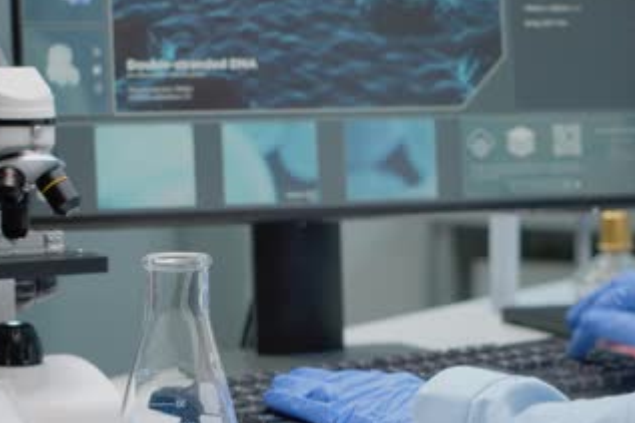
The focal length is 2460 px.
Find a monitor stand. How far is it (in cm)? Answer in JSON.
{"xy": [299, 299], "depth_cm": 182.5}
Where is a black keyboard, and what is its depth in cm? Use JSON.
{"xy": [431, 363], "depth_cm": 164.3}
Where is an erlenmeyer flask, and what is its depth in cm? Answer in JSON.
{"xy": [177, 405], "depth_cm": 135.8}
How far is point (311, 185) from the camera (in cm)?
175.1
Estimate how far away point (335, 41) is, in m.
1.747
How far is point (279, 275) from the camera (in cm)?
182.1
